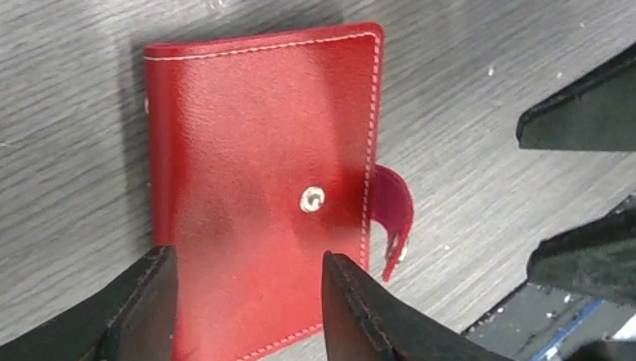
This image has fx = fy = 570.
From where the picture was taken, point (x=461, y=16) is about 22 centimeters away.
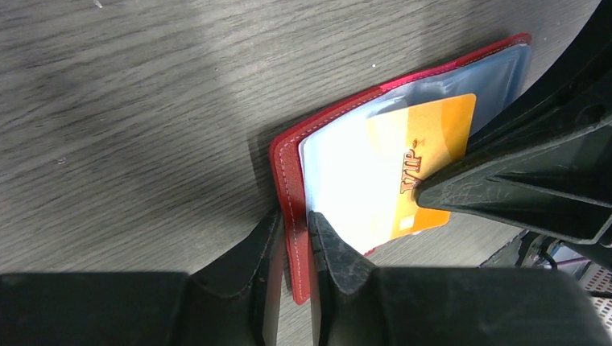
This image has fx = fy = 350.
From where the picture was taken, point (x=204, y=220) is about 13 centimeters away.
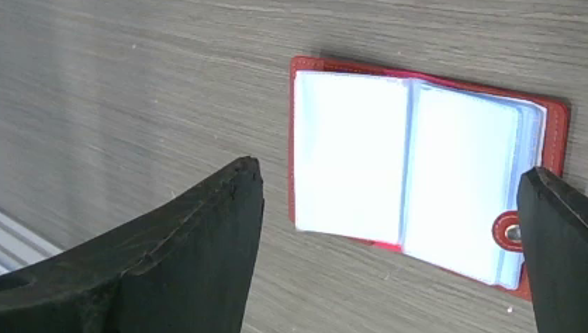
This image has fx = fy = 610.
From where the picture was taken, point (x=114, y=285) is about 8 centimeters away.
